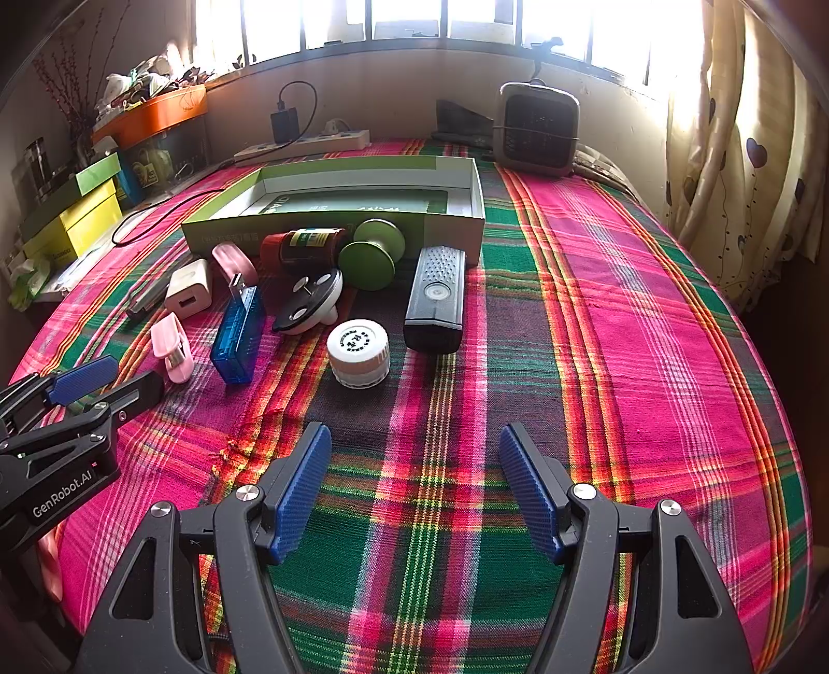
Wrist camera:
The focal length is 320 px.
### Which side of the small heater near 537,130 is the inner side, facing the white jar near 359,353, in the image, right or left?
Left

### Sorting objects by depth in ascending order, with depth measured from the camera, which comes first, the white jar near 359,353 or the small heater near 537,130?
The white jar

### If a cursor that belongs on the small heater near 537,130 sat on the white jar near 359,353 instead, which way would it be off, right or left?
Left

